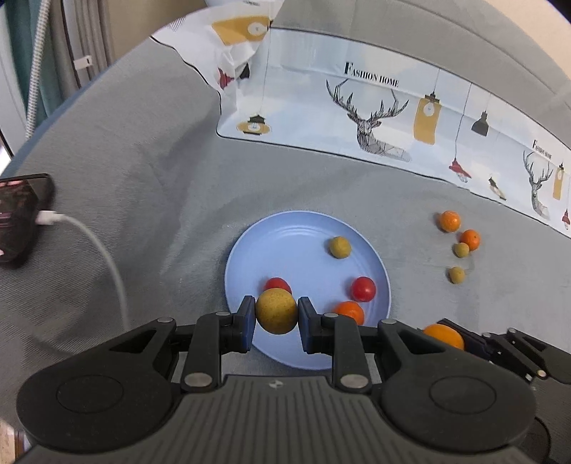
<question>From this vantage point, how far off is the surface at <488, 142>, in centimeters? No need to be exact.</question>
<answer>49 centimeters.</answer>
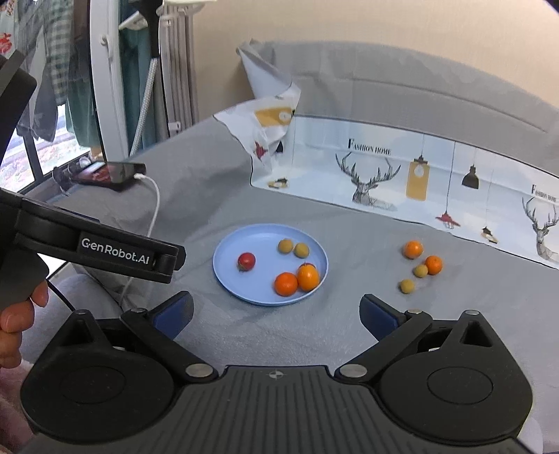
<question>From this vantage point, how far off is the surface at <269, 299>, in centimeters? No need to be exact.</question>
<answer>40 centimeters.</answer>
